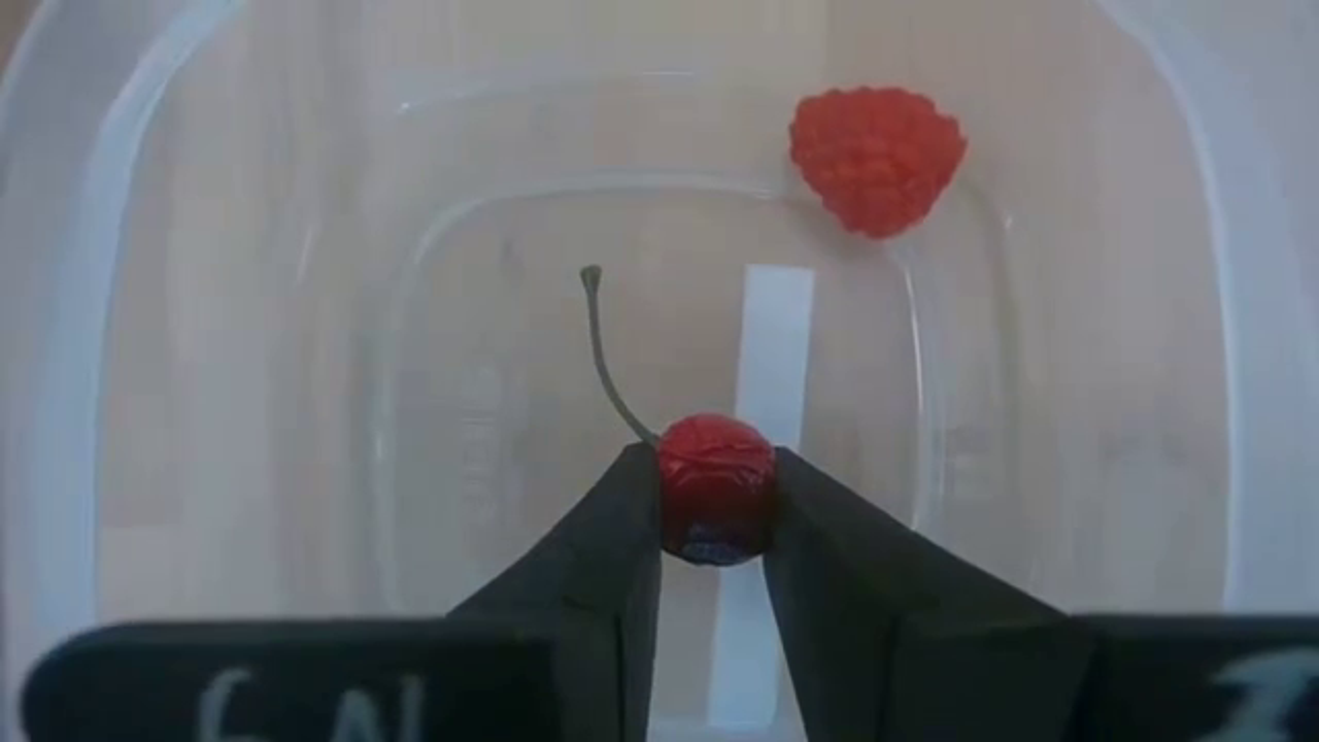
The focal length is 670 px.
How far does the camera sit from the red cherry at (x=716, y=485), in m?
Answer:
about 0.097 m
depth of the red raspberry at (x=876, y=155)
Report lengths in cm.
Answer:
about 10.2 cm
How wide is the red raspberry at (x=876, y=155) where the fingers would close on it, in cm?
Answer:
about 2.6 cm
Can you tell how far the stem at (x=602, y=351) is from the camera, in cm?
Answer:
about 13.0 cm
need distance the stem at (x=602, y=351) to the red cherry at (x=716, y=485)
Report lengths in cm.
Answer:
about 4.3 cm
